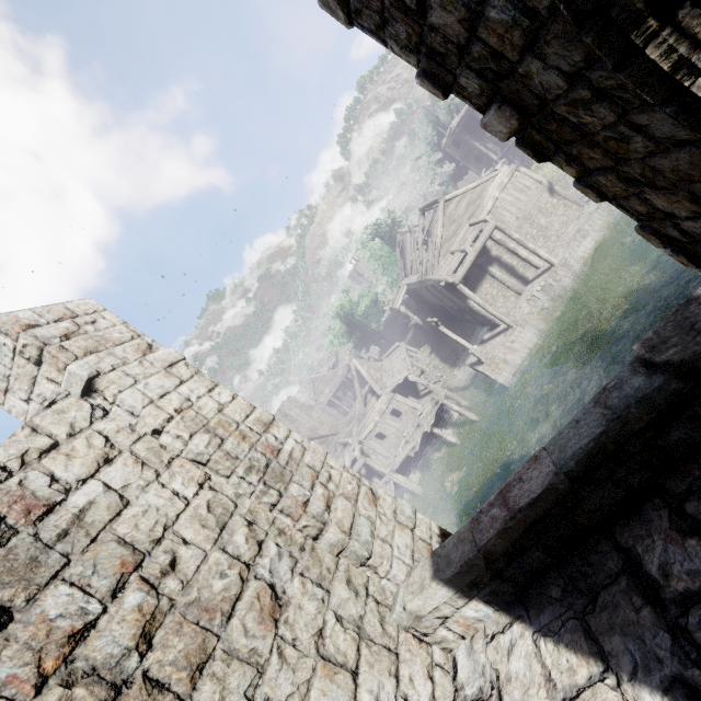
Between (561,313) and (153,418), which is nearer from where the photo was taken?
(153,418)

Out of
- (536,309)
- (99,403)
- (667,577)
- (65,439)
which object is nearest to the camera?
(667,577)

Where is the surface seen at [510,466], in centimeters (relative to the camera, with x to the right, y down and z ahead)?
(816, 588, 1783)

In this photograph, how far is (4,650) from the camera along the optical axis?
7.80 ft

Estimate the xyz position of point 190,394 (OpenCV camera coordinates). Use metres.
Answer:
(-2.22, 0.61, 4.84)

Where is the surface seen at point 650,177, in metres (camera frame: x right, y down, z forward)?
(2.55, -1.47, 2.98)

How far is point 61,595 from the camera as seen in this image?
2746 millimetres

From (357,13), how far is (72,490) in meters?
5.40

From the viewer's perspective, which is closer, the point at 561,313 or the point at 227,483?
the point at 227,483

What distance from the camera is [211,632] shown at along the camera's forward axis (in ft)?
10.2

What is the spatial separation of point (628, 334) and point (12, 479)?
19.4 m

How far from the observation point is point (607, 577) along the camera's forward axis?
10.2 feet

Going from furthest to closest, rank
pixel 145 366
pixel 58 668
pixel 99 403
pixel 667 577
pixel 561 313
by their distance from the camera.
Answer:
pixel 561 313
pixel 145 366
pixel 99 403
pixel 667 577
pixel 58 668

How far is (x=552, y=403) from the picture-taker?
687 inches

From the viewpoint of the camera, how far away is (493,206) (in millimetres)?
24281

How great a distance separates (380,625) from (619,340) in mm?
16697

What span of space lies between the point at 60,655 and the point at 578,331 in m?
21.7

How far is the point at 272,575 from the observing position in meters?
3.80

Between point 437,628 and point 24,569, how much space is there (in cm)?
413

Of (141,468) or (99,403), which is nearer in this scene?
(141,468)

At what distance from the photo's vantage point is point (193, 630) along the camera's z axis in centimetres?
304

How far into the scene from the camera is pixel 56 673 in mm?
2424

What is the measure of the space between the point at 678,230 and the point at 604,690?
411cm
